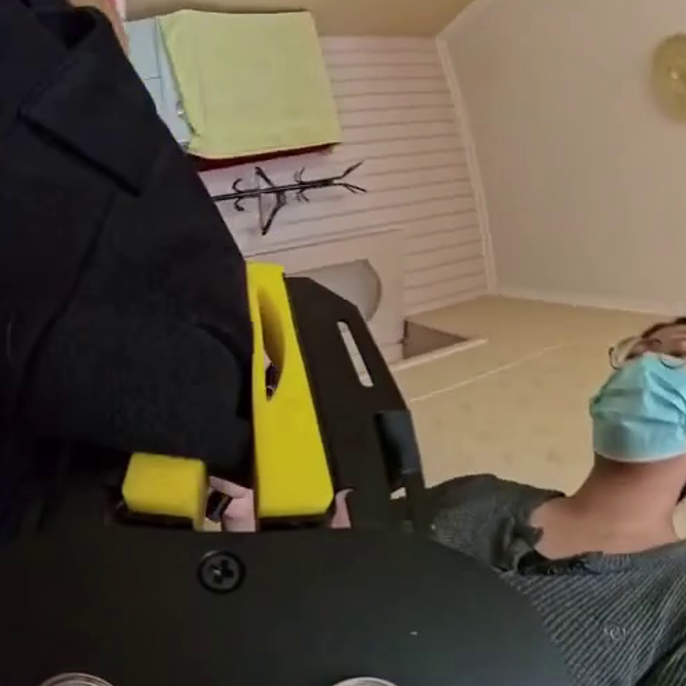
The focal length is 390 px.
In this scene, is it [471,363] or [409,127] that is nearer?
[471,363]

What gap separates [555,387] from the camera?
1867mm

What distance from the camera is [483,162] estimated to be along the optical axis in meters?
3.466

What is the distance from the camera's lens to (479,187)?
3.653 meters

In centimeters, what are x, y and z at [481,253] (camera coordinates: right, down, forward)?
(142.7, -84.5, 384.5)

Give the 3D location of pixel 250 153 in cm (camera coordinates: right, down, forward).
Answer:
(-58.9, -126.9, 236.7)

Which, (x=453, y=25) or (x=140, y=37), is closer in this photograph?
(x=140, y=37)

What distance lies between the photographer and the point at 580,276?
9.540 ft

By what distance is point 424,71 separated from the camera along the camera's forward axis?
10.422ft

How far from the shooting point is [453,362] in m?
2.433

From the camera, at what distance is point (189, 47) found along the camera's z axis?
1942 millimetres

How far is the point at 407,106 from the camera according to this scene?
317.8 cm

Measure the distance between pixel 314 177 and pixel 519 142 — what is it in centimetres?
182.4

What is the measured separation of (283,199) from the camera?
2830mm

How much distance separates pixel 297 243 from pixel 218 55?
154.5cm

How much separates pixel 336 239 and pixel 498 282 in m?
1.841

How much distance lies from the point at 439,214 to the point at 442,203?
4.38 inches

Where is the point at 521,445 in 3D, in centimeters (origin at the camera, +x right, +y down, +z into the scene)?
(70.8, 41.2, 148.7)

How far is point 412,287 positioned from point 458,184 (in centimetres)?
113.0

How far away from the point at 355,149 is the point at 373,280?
1.125 meters
